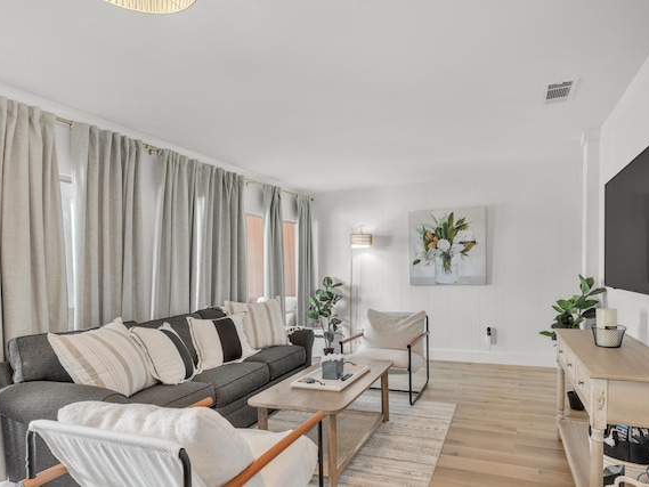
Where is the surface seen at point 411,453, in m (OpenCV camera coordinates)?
(0.60, 1.46, 3.13)

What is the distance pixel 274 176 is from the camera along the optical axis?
5.72 metres

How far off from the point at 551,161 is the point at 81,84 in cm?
473

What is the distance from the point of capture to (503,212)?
597 centimetres

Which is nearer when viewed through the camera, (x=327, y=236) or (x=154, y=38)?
(x=154, y=38)

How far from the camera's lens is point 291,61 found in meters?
2.52

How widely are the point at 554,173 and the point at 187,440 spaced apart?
18.4 feet

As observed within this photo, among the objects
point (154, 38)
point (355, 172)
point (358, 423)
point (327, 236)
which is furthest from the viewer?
point (327, 236)

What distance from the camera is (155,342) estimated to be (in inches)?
123

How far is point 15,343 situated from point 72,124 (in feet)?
5.25

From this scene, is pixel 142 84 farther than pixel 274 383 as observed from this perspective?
No

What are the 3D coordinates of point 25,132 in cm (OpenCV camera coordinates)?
(-192, -71, 284)

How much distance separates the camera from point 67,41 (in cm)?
225

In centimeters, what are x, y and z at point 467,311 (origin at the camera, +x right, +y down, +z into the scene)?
(192, 92, 611)

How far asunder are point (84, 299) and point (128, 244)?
0.54m

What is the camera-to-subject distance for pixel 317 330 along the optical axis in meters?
6.34

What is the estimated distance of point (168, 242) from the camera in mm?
4012

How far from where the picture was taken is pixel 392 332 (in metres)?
4.77

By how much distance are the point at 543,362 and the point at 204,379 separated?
4.37 meters

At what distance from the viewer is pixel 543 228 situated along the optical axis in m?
5.75

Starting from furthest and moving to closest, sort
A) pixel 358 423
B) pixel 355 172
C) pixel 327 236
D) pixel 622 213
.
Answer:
pixel 327 236
pixel 355 172
pixel 358 423
pixel 622 213

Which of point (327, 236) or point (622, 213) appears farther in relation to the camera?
point (327, 236)

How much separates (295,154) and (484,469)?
3.21m
